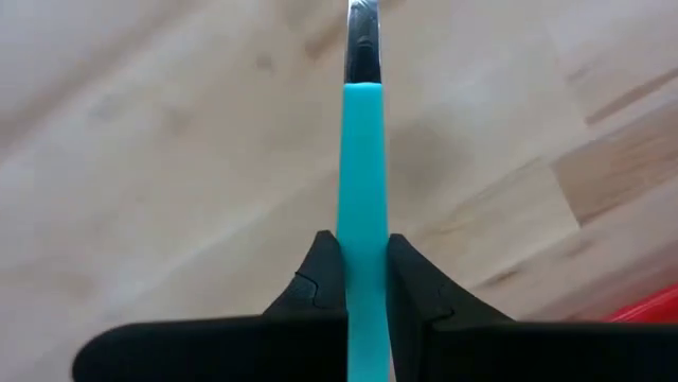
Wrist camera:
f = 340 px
### Range to pixel x=51, y=37? Round it.
14cm

### What is the direct line distance between pixel x=502, y=157 and pixel x=189, y=240? Round it.
16cm

### What's the range from the camera to pixel x=189, y=240? Round it.
17cm

